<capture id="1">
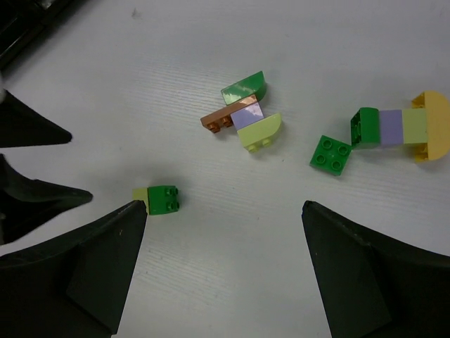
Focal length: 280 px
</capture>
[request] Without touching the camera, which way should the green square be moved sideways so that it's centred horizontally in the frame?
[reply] Left
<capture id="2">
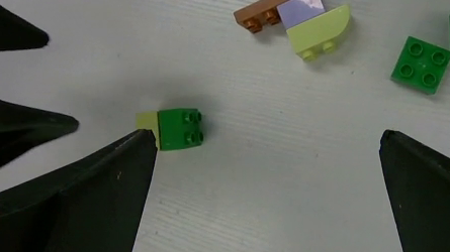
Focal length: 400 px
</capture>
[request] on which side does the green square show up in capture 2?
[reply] Right
